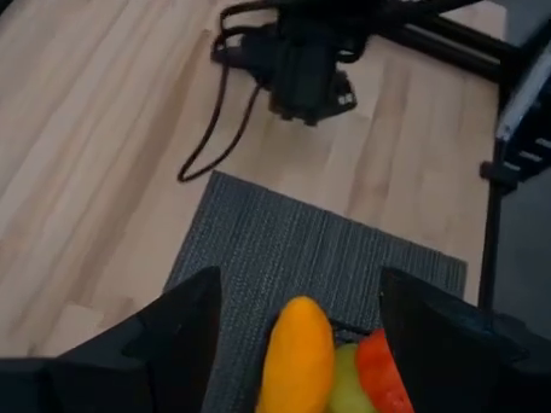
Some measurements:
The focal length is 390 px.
How far is the yellow pepper near (295,362) from the end effector fingertips (inches)? 7.7
